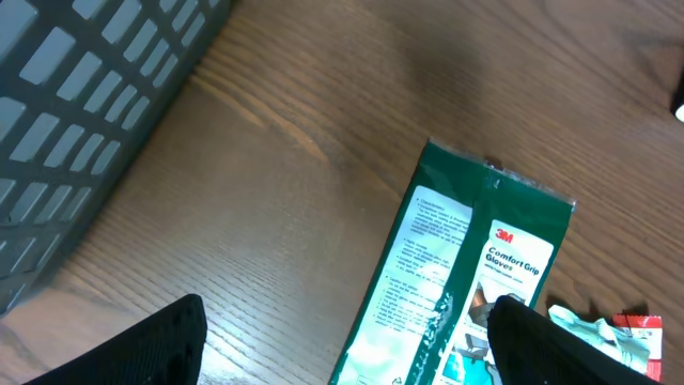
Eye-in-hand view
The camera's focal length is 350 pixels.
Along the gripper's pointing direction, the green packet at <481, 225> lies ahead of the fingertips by one hundred seventy-seven millimetres.
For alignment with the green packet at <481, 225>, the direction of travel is right.
